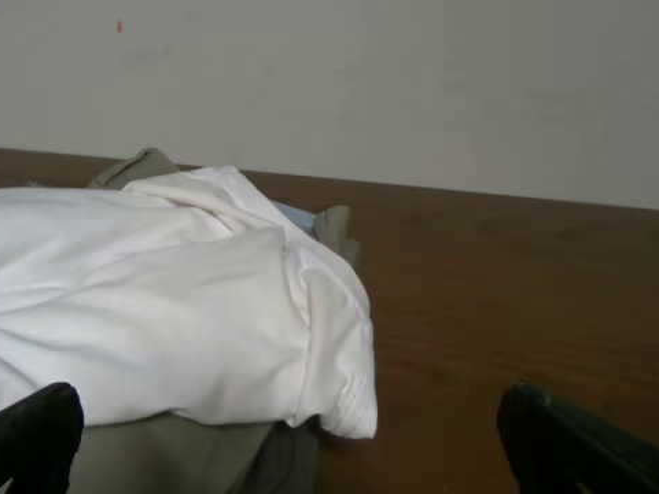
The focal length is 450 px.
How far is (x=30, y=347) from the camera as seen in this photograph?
0.177 meters

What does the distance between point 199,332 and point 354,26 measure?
1.491ft

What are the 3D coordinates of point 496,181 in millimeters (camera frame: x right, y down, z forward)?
(234, -92, 649)

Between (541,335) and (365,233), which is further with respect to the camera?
(365,233)

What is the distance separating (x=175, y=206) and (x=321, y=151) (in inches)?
13.38

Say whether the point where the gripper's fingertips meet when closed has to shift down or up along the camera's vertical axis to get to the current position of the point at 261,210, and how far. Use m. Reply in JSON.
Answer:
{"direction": "up", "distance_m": 0.060}

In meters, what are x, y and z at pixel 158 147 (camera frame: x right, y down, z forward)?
(-0.230, -0.134, 0.582)

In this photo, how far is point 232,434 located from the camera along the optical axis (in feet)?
0.644

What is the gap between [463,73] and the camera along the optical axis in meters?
0.567

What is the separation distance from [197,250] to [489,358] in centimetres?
25.0

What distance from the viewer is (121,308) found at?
200 mm

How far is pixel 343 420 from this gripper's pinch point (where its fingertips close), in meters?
0.129

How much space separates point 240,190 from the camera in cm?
32.7

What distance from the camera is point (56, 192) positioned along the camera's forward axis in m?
0.265

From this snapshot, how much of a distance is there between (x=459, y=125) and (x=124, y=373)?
53.7cm

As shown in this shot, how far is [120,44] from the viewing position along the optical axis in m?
0.514

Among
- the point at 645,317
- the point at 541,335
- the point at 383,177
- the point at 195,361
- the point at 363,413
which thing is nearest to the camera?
the point at 195,361

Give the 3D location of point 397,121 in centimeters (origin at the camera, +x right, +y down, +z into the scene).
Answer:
(8.8, -16.4, 59.2)

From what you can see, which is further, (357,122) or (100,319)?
(357,122)

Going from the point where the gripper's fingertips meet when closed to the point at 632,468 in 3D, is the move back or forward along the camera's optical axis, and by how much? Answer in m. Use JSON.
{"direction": "back", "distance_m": 0.031}

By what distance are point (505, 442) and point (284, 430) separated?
0.171 meters

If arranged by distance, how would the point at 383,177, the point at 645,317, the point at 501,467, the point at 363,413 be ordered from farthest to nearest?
the point at 383,177
the point at 645,317
the point at 501,467
the point at 363,413

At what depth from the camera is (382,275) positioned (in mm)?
445

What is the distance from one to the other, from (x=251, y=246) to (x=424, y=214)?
359 mm

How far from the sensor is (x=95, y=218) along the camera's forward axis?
251 millimetres

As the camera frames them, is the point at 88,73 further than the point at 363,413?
Yes

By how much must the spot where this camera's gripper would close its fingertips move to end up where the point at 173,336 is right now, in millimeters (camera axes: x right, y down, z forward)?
(-61, 6, 100)
